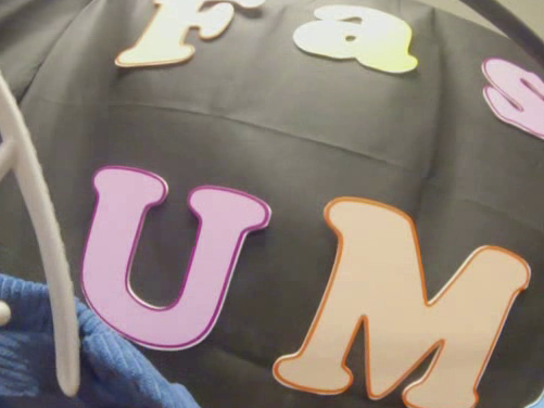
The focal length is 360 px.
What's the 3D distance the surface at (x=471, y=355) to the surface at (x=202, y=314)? 40.6 centimeters.
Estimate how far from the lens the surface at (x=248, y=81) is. 57.4 centimeters.
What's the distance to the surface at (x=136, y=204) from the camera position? 49.0 centimeters.
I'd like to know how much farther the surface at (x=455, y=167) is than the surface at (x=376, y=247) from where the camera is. 6.6 centimeters.
